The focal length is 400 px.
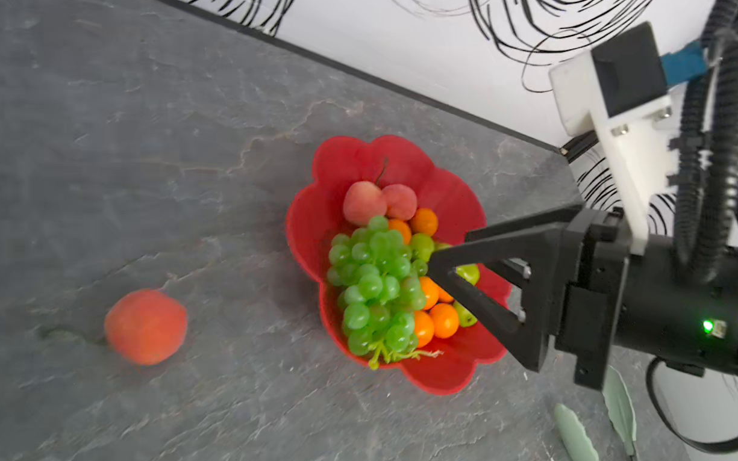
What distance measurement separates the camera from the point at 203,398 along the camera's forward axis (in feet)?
0.970

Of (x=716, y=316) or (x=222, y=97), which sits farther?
(x=222, y=97)

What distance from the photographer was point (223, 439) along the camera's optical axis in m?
0.289

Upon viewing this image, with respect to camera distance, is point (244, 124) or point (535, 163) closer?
point (244, 124)

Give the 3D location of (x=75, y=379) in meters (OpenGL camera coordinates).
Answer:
(-0.170, -0.084, -0.273)

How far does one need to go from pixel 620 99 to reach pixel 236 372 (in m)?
0.295

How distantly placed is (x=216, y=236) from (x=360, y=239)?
0.114 m

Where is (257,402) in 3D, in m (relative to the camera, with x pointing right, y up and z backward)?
(-0.078, -0.118, -0.309)

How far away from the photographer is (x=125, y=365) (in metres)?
0.287

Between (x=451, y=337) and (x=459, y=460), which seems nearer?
(x=459, y=460)

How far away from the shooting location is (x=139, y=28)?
0.417m

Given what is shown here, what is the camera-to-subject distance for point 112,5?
0.414m

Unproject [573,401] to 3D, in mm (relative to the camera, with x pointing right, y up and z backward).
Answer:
(263, -206, -468)

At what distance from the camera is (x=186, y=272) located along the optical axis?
33.2cm

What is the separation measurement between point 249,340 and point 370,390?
0.107m

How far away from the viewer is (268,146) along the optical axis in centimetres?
42.5

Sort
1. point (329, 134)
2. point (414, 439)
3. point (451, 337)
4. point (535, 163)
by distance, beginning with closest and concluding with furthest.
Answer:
point (414, 439) < point (451, 337) < point (329, 134) < point (535, 163)

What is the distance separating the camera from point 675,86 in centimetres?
16.5

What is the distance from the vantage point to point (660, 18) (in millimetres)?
586

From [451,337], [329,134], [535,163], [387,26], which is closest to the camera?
[451,337]

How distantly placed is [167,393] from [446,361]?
21.4 centimetres

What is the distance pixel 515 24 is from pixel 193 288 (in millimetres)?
523

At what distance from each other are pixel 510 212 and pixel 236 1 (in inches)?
16.69
